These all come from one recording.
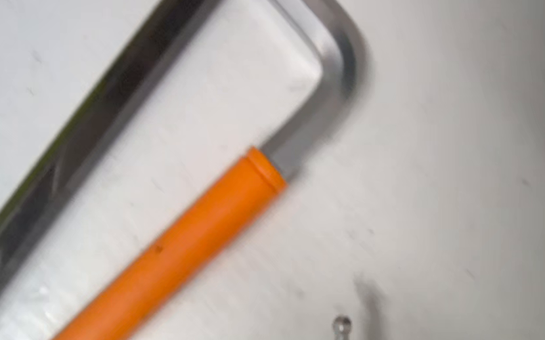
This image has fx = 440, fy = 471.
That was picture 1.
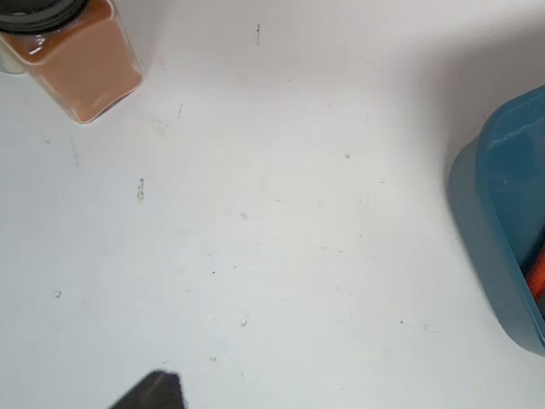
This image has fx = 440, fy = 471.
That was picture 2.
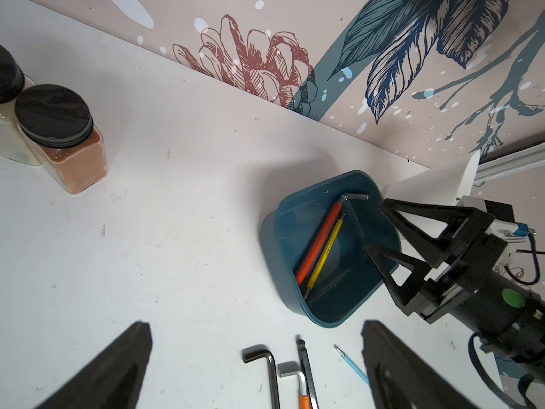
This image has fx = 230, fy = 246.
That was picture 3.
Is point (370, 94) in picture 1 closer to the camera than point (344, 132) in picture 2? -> Yes
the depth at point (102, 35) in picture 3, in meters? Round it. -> 0.29
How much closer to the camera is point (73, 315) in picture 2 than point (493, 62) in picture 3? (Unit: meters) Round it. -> 0.16
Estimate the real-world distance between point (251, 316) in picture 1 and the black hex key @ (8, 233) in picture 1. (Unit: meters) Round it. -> 0.06
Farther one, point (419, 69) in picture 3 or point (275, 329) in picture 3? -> point (419, 69) in picture 3
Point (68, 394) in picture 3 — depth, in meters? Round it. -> 0.06
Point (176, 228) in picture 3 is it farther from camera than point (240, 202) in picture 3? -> No
